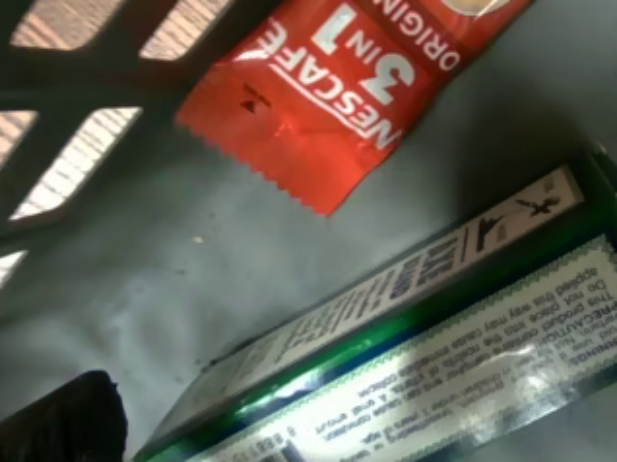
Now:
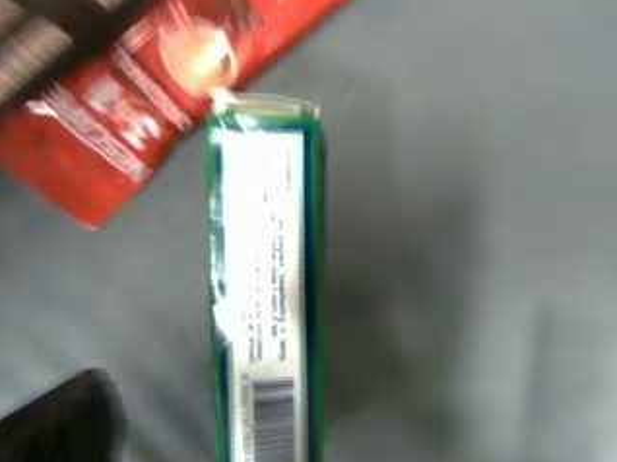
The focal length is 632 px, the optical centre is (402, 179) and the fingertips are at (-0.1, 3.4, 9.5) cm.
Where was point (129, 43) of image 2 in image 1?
out of view
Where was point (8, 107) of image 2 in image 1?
[208, 57]
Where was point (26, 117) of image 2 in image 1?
[231, 67]
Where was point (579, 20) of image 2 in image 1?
out of view
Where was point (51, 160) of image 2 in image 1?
[267, 125]
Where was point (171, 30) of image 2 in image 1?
out of view
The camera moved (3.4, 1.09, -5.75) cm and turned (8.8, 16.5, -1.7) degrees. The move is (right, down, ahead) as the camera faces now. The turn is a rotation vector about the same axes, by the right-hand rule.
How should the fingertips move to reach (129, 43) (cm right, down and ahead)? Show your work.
Same point in image 1: out of view, so can't triangulate
Estimated depth ~ 15.6 cm
Right of the camera = (x - centre x) * depth / focal length = (129 - 402) * 15.6 / 632 = -6.7 cm
Down from the camera = (y - centre y) * depth / focal length = (43 - 179) * 15.6 / 632 = -3.4 cm
Offset = (right, down, depth) - fingertips = (-6.7, -3.4, 15.6) - (-0.1, 3.4, 9.5) = (-6.6, -6.8, 6.1) cm
Would the fingertips close on that exact spot? no
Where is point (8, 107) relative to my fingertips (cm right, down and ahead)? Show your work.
Same point in image 1: (208, 57)
Lens distortion: small
Without the rotation = (208, 57) rotated by (-8.8, -16.5, 1.7) degrees = (-8, 137)
Shift in y = 137 - 107 = 30 px
Pixels from centre = 137 - 179 = -42 px
Depth = (focal length * move down - pixels from centre * move ahead) / shift = (632 * 1.09 - (-42) * (-5.75)) / 30 = (688.88 - 241.5) / 30 = 447.38 / 30 = 14.9 cm
Right of the camera = (x - centre x) * depth / focal length = (8 - 402) * 14.9 / 632 = -9.3 cm
Down from the camera = (y - centre y) * depth / focal length = (107 - 179) * 14.9 / 632 = -1.7 cm
Offset = (right, down, depth) - fingertips = (-9.3, -1.7, 14.9) - (-0.1, 3.4, 9.5) = (-9.2, -5.1, 5.4) cm
Would the fingertips close on that exact spot? no
